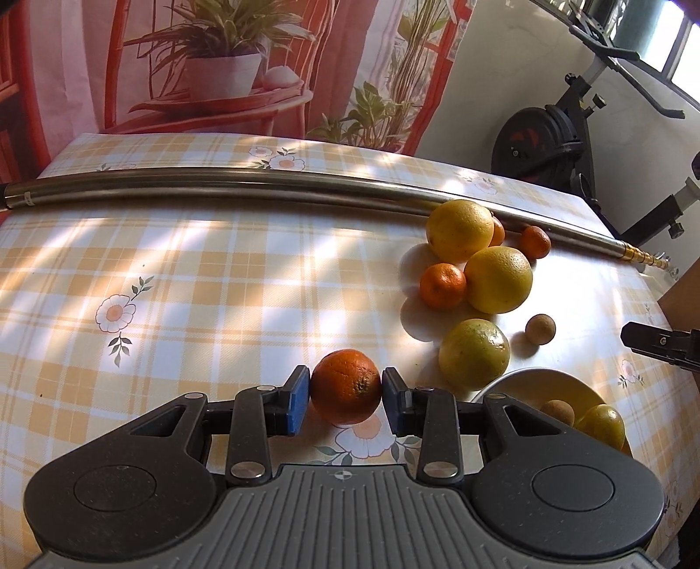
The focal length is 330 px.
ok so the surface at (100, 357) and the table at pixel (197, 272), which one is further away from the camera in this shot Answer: Looks like the table at pixel (197, 272).
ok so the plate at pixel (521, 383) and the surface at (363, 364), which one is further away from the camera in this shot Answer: Looks like the plate at pixel (521, 383).
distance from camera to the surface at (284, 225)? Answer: Maybe 26.3 cm.
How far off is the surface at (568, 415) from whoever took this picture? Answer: 17.4 cm or so.
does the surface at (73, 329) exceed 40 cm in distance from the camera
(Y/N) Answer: N.
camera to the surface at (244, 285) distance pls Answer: That's 21.9 cm.
